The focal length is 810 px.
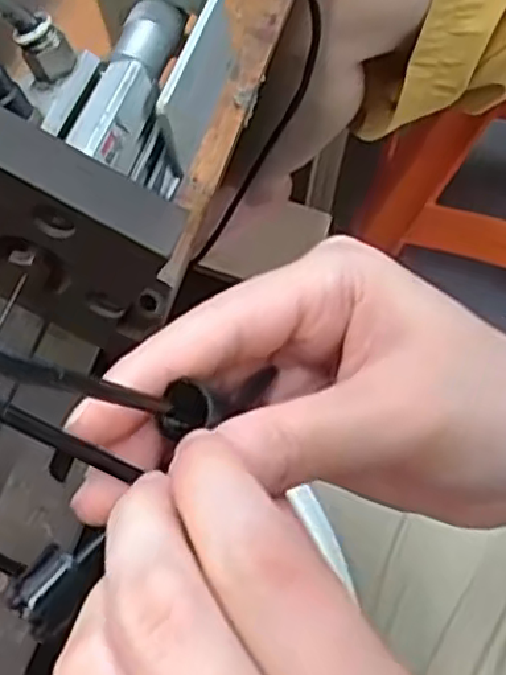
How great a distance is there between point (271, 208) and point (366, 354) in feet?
2.794

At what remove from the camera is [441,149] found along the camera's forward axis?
1.064 m

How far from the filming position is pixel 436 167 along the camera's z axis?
1093 mm

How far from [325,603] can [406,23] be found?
0.633m

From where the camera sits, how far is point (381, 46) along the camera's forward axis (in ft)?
2.280

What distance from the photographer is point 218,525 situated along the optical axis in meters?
0.144

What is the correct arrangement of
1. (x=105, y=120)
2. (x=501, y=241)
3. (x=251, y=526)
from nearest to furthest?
(x=251, y=526) < (x=105, y=120) < (x=501, y=241)

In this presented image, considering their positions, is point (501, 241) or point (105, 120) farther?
point (501, 241)

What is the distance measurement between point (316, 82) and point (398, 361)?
0.557m

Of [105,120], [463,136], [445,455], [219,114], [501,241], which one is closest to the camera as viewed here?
[445,455]

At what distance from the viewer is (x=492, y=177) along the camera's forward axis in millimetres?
1498

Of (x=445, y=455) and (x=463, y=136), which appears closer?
(x=445, y=455)

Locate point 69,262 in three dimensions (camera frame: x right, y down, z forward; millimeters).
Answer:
(-57, -24, 247)

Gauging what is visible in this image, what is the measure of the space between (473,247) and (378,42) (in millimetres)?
579

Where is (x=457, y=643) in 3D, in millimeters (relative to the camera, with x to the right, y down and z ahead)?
(94, 142, 421)

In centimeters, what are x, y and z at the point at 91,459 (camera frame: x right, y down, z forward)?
(-3.7, 2.7, 18.4)

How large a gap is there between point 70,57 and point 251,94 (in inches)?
6.27

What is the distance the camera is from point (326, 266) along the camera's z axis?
0.694 ft

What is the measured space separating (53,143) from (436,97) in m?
0.610

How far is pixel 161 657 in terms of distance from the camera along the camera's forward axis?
0.431ft

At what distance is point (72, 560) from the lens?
18.3 cm

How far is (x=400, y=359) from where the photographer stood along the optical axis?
204 mm

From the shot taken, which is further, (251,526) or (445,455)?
(445,455)
